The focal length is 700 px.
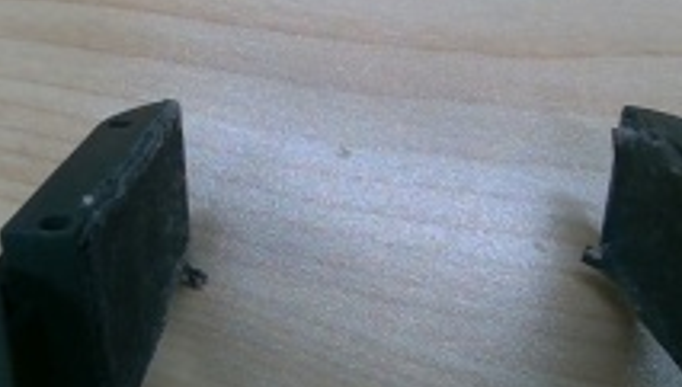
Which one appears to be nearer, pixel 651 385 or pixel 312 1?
pixel 651 385

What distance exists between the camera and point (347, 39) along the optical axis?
0.12 metres

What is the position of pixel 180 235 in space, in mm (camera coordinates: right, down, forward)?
(-23, 6, 101)

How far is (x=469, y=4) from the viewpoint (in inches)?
4.95

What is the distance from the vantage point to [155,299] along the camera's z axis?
0.08 metres

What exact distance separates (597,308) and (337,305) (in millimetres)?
38

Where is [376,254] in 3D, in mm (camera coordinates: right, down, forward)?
(5, 9, 107)

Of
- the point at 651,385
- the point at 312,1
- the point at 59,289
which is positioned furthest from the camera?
the point at 312,1

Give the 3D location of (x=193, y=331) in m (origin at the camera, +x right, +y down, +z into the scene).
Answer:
(-0.021, 0.020, 0.102)

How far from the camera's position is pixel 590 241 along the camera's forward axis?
108mm

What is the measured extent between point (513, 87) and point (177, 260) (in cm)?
6.3

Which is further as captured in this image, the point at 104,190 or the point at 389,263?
the point at 389,263

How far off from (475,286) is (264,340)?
32 mm

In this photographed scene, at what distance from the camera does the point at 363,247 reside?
10.7 cm

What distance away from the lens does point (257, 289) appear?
104 millimetres

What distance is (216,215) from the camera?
0.357 ft

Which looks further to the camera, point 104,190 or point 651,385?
point 651,385

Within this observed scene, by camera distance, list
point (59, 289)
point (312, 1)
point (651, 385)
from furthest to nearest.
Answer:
point (312, 1), point (651, 385), point (59, 289)

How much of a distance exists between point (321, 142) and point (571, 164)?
4.1 cm

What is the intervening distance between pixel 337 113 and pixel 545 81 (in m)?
0.04

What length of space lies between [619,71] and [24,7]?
0.11 meters

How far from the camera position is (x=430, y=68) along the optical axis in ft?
0.39

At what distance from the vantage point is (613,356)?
101 mm
